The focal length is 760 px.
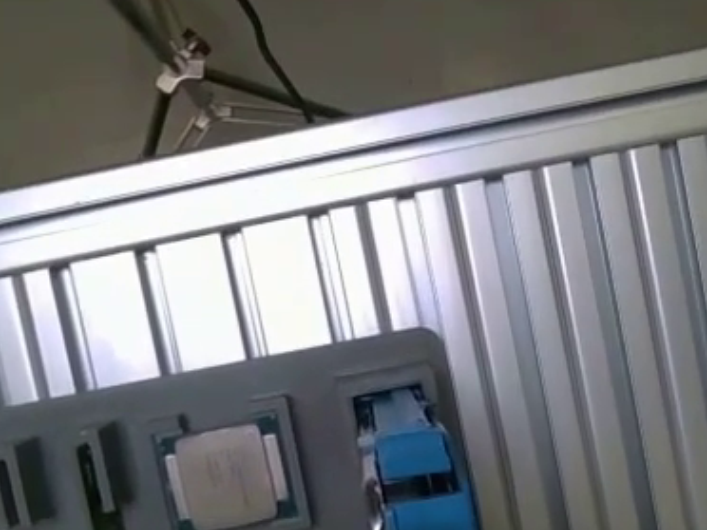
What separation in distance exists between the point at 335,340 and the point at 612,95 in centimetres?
16.5

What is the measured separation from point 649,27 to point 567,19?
0.121m

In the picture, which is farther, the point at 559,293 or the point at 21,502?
the point at 559,293

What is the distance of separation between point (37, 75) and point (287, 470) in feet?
3.298

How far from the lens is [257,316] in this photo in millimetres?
335

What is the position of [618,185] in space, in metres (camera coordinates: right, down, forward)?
(0.118, -0.035, 0.341)

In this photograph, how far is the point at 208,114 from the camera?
991mm

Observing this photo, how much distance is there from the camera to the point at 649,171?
0.342 meters

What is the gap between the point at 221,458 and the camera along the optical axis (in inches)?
12.23

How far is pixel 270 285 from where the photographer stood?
0.336 m

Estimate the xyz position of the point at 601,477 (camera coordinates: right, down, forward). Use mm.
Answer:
(112, 96, 331)

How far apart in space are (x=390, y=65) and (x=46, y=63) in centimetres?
50.7

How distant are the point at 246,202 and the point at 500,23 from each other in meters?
0.900

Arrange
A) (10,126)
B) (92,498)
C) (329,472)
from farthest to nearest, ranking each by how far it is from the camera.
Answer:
1. (10,126)
2. (329,472)
3. (92,498)

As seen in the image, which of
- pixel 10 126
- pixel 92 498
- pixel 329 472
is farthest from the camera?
pixel 10 126

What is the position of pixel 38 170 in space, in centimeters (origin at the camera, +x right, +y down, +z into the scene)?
(-46.3, -13.8, 112.5)

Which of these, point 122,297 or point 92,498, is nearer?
point 92,498

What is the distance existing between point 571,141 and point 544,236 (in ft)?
0.144

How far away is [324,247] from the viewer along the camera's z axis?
338 millimetres

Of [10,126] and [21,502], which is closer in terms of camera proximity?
[21,502]

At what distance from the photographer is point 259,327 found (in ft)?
1.097

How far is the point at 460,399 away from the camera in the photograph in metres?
0.332

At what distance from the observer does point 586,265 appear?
33.8cm
